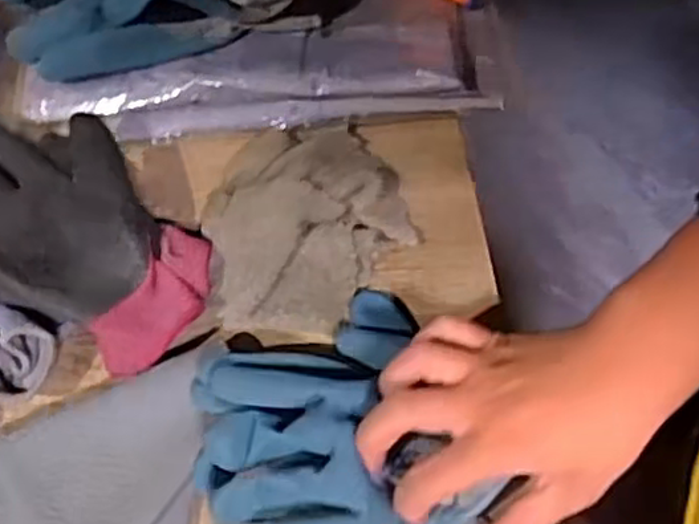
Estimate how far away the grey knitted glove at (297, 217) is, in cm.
54.5
